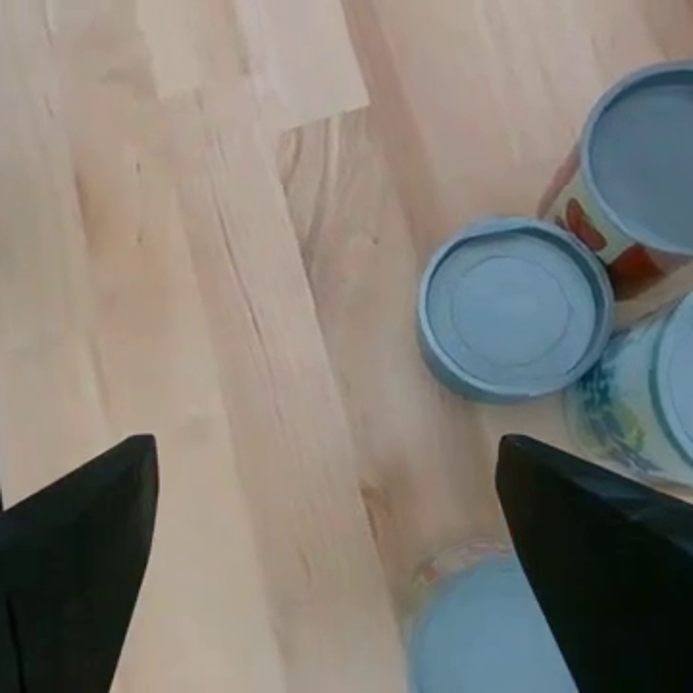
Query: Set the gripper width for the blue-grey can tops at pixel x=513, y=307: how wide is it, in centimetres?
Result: 6.4
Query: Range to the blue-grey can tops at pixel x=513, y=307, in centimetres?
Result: 22.0
